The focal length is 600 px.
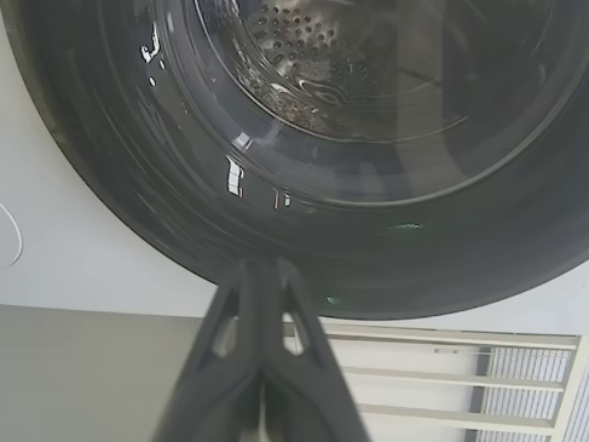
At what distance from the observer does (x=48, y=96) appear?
15.36 inches

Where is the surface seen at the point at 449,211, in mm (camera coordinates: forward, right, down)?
(433, 111, -7)

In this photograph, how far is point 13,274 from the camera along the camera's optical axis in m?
0.565

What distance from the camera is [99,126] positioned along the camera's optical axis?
397 millimetres

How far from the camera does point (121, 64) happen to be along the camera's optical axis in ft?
1.254

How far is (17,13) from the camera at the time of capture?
14.18 inches

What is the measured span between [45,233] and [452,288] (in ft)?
1.146

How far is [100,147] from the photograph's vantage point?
1.333 feet

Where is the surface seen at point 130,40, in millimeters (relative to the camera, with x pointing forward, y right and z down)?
(379, -108, -118)

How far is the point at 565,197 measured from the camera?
40.6cm

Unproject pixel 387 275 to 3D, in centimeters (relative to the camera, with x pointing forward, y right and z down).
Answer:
(45.0, 6.9, 4.0)

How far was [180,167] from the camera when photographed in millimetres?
424

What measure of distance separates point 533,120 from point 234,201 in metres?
0.216

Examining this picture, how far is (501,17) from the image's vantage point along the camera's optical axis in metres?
0.379
